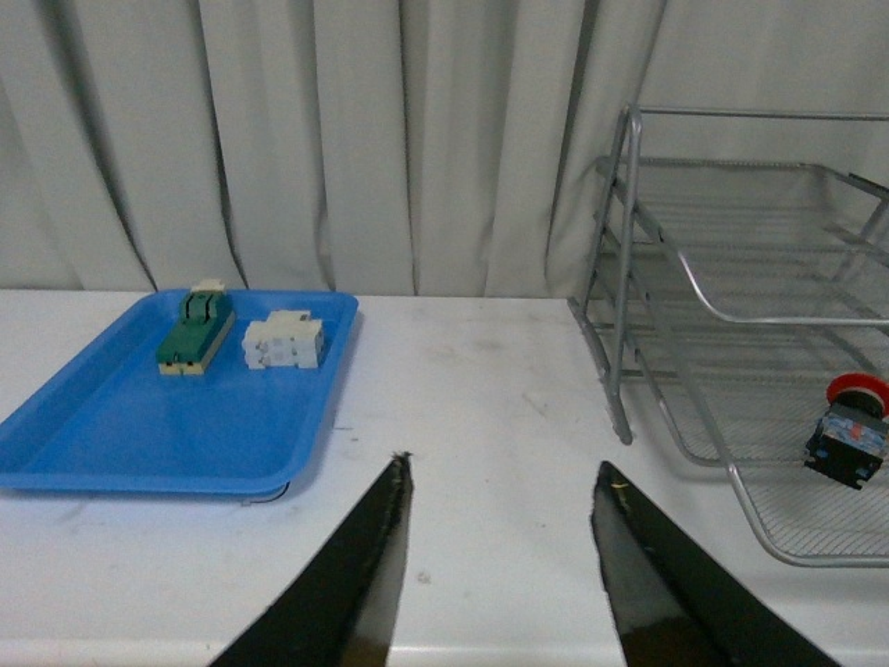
Operator: Quick sanity check: is the rack at pixel 628,266 closer than 20 cm to the end effector tips?
Robot: no
Operator: What is the distance between the camera and the button?
Robot: roughly 33.7 cm
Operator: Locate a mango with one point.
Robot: not in frame
